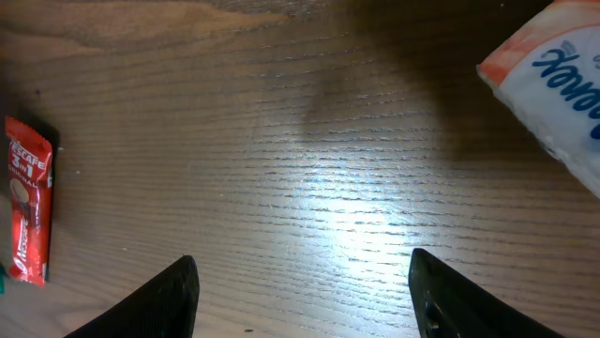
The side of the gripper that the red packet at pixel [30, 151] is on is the left.
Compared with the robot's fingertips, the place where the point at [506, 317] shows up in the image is lower.
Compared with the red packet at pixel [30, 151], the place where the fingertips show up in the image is lower.
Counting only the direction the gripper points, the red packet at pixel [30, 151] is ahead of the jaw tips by 105 mm.
